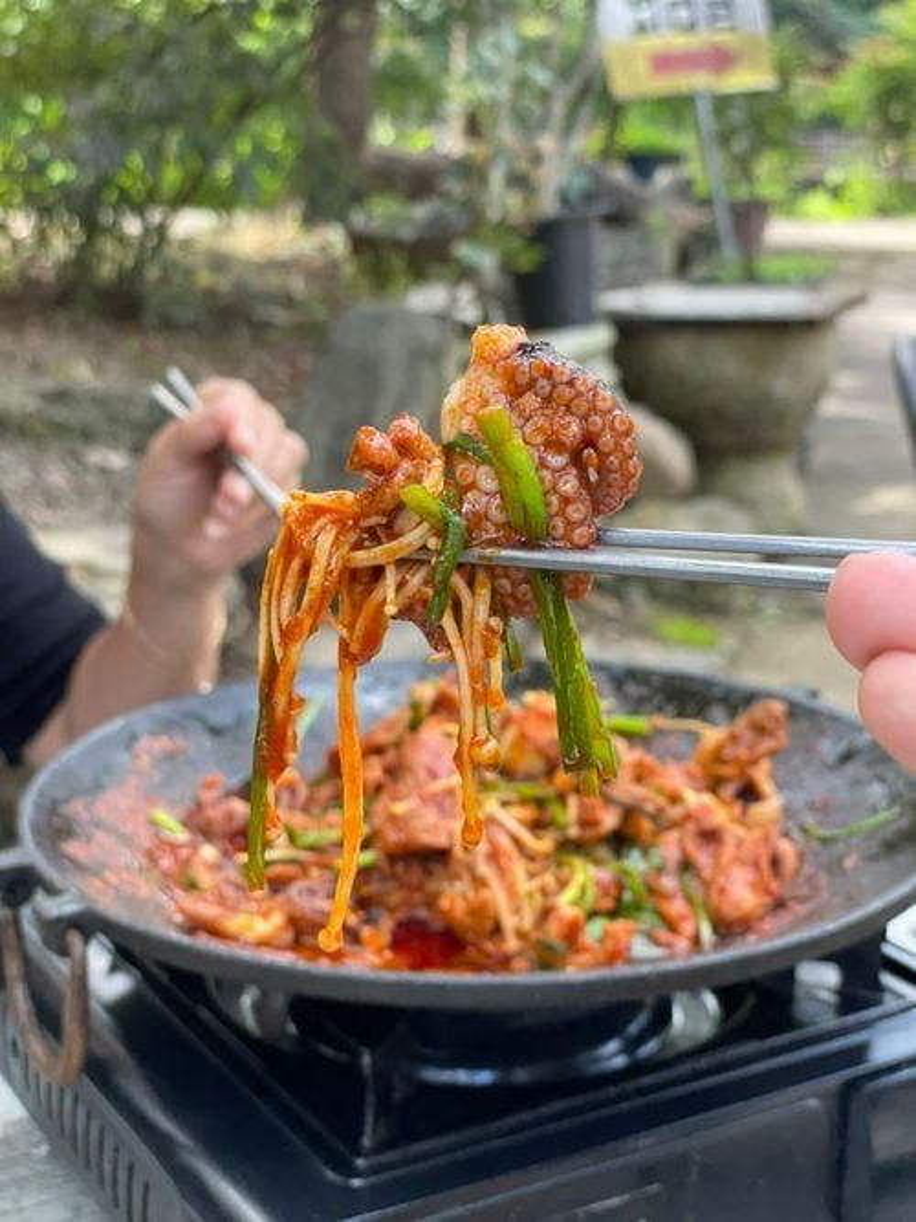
Determine the length of the grilled octopus piece. In cm, please. Answer in JSON.
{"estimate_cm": 5.8}

how far away is the metal chopstick located at [653, 567] from the camera in this shot
In cm, please. Answer in JSON.
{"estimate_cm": 49.4}

Is the grilled octopus piece more than 8 centimeters in width? Answer in JSON.
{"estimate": false}

What size is the chopped green onion located at [550, 605] along its longest edge, in cm? Answer in JSON.
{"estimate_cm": 8.4}

How much distance separates the camera from the grilled octopus piece, in cm? Answer in JSON.
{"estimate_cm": 54.3}

